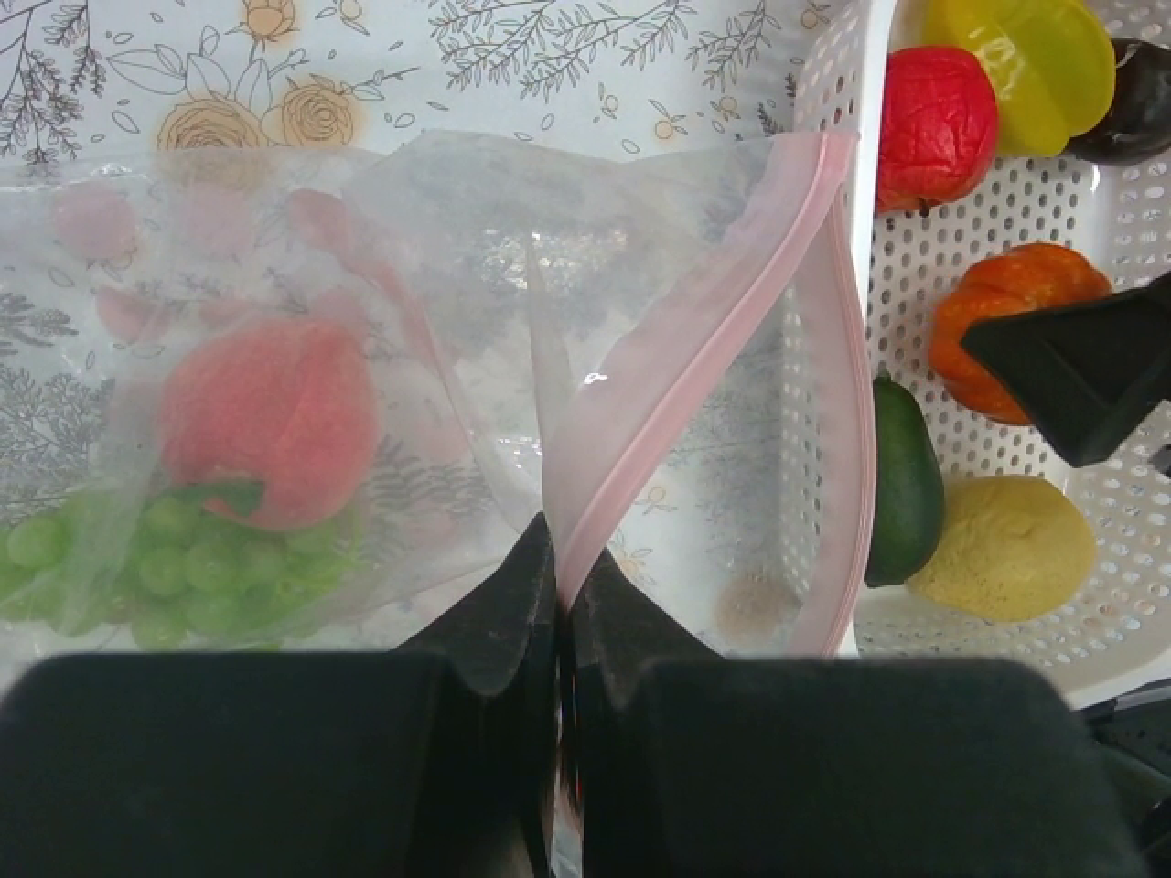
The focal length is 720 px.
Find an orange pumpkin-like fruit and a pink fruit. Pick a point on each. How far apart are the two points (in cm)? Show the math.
Orange pumpkin-like fruit: pixel (1034, 275), depth ≈ 30.3 cm
Pink fruit: pixel (269, 403), depth ≈ 28.2 cm
Gap across the image ≈ 32.1 cm
Depth gap = 30.3 - 28.2 = 2.1 cm
Total distance = √(gap across the image² + depth gap²) = √(32.1² + 2.1²) = 32.2 cm
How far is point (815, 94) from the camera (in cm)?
30.4
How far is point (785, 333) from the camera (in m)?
0.347
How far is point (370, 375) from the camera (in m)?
0.296
